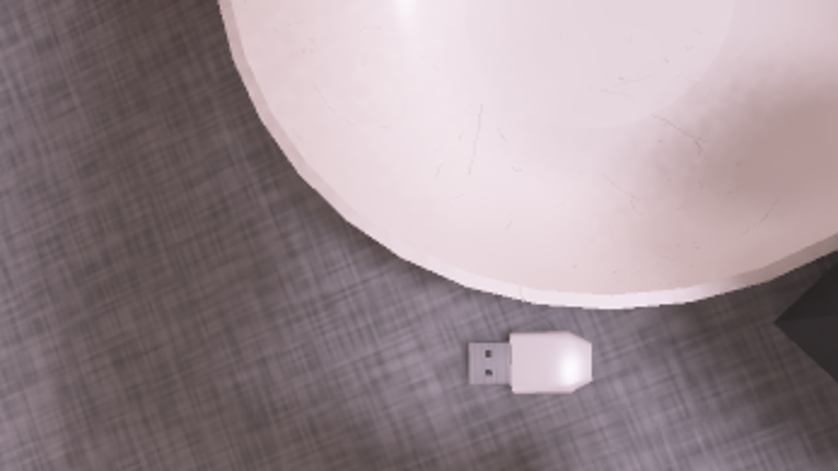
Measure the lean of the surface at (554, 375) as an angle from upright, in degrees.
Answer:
88
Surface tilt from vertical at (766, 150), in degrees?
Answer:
43
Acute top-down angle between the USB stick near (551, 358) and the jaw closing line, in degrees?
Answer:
1
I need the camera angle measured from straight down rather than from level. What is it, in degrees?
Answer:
11
